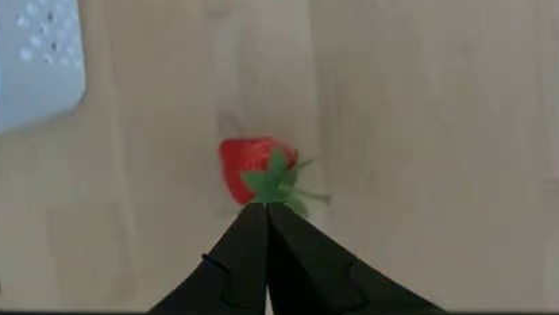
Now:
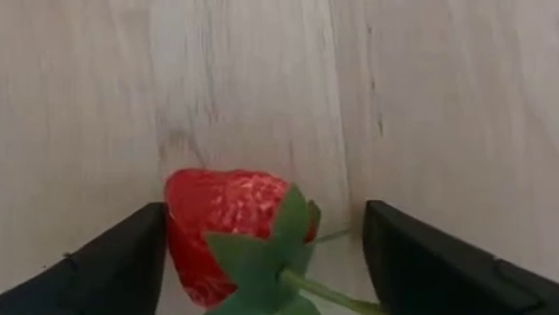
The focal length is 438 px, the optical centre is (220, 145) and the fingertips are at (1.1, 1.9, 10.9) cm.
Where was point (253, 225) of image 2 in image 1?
[262, 161]
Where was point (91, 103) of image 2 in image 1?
[180, 100]
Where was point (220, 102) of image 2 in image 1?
[250, 98]
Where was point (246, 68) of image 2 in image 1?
[264, 79]
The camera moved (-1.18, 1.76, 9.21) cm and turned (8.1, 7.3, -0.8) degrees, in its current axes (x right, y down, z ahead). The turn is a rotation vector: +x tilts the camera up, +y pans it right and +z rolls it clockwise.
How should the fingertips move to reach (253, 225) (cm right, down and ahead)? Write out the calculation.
Match in image 1: (262, 161)
Lens distortion: small
Corrected for the turn = (262, 161) rotated by (-8.1, -7.3, 0.8) degrees = (206, 224)
Shift in x = 206 - 253 = -47 px
Pixels from centre = 206 - 220 = -14 px
Depth = (focal length * move right - pixels from centre * move ahead) / shift = (438 * (-1.18) - (-14) * 9.21) / (-47) = (-516.84 - (-128.94)) / (-47) = -387.9 / (-47) = 8.3 cm
Right of the camera = (x - centre x) * depth / focal length = (253 - 220) * 8.3 / 438 = 0.6 cm
Down from the camera = (y - centre y) * depth / focal length = (225 - 145) * 8.3 / 438 = 1.5 cm
Offset = (right, down, depth) - fingertips = (0.6, 1.5, 8.3) - (1.1, 1.9, 10.9) = (-0.5, -0.4, -2.6) cm
Between the fingers? maybe
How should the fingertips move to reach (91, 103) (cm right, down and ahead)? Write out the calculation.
Match in image 1: (180, 100)
Lens distortion: small
Corrected for the turn = (180, 100) rotated by (-8.1, -7.3, 0.8) degrees = (123, 161)
Shift in y = 161 - 103 = 58 px
Pixels from centre = 161 - 145 = 16 px
Depth = (focal length * move down - pixels from centre * move ahead) / shift = (438 * 1.76 - 16 * 9.21) / 58 = (770.88 - 147.36) / 58 = 623.52 / 58 = 10.8 cm
Right of the camera = (x - centre x) * depth / focal length = (91 - 220) * 10.8 / 438 = -3.2 cm
Down from the camera = (y - centre y) * depth / focal length = (103 - 145) * 10.8 / 438 = -1.0 cm
Offset = (right, down, depth) - fingertips = (-3.2, -1.0, 10.8) - (1.1, 1.9, 10.9) = (-4.3, -2.9, -0.1) cm
Between the fingers? no
